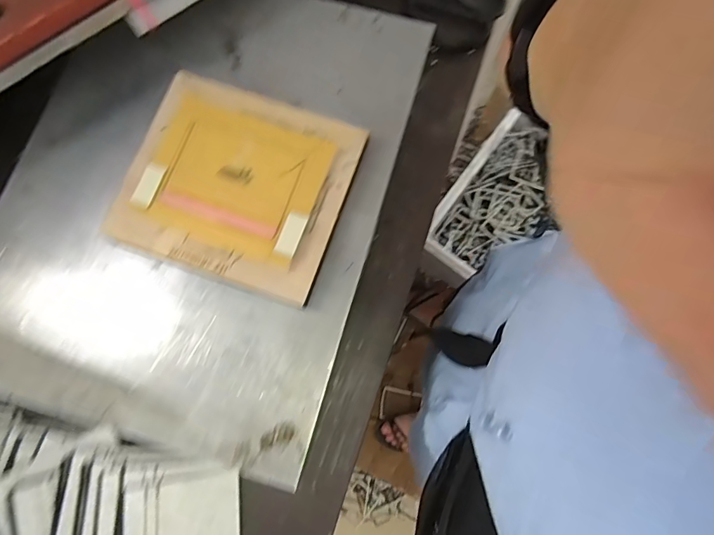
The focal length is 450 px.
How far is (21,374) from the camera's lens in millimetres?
360

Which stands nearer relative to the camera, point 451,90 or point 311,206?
point 311,206

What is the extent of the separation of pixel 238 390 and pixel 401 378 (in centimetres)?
93.6

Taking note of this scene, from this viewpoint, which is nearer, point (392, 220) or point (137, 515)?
point (137, 515)

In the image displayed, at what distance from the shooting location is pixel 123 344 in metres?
0.365

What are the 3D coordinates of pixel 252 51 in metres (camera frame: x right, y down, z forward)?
(-0.098, -0.201, 0.422)

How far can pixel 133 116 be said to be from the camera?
1.351 feet

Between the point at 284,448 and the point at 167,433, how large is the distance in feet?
0.302

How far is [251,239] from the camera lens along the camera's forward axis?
0.360 metres

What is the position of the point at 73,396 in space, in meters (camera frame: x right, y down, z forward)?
(-0.224, 0.102, 0.357)

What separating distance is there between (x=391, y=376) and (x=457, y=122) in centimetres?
91.3

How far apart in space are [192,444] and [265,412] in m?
0.060

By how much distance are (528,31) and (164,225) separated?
1.012 feet

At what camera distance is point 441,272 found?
4.226 ft

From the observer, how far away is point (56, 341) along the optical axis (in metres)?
0.368

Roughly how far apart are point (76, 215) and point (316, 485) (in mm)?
312

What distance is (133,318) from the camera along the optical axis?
371 millimetres

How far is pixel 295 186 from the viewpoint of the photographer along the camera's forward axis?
0.369m

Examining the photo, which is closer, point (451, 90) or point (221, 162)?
point (221, 162)

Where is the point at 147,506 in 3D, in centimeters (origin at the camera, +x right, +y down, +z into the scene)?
(-15.6, 17.7, 33.6)

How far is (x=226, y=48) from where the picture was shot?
0.424 metres
